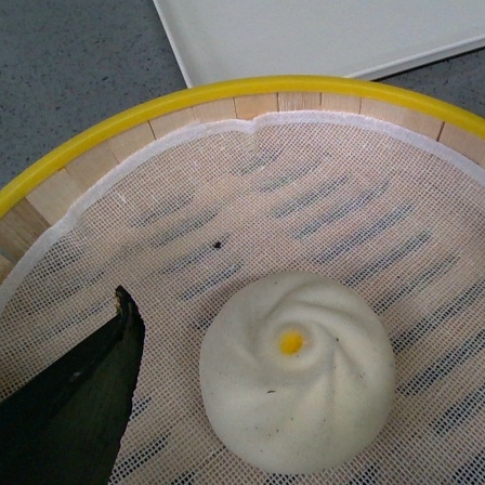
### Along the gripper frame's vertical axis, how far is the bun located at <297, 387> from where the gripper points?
Down 1.8 cm.

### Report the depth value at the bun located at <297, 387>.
About 10.7 cm.

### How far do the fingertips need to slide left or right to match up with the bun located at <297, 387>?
Left 0.4 cm.

